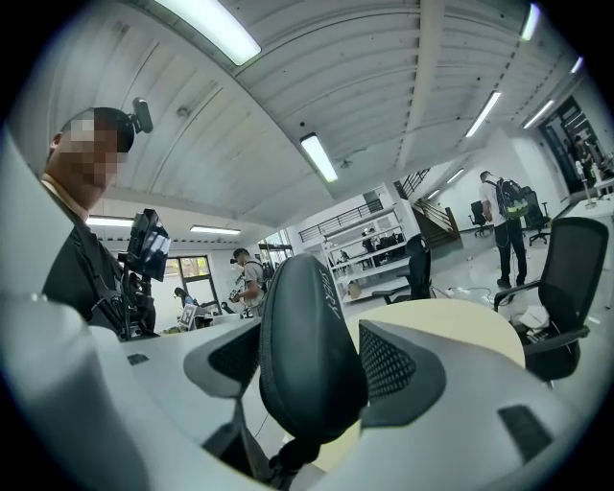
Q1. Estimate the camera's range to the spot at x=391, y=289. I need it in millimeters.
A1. I'd say 2901 millimeters.

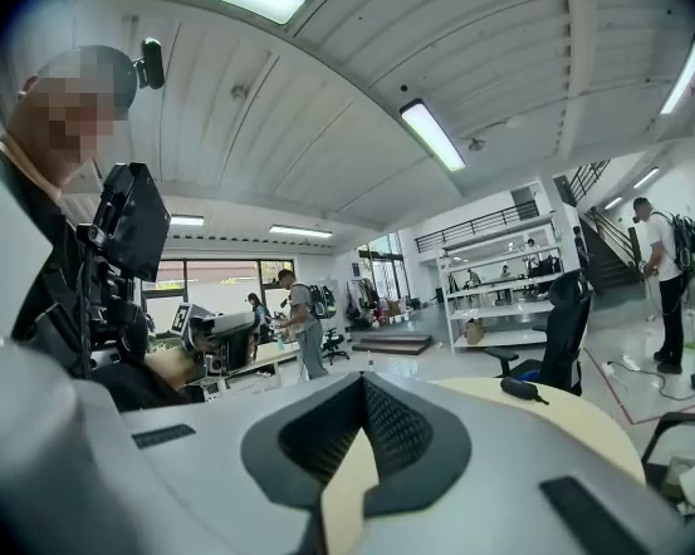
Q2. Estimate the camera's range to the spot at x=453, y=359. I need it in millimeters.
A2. I'd say 2571 millimeters.

